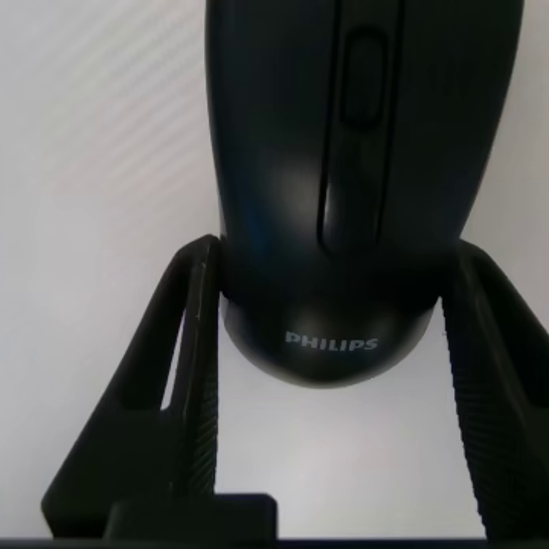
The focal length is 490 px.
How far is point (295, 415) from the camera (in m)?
0.216
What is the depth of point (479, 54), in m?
0.085
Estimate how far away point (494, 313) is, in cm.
10.0
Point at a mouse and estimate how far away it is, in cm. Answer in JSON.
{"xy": [356, 84], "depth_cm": 8.4}
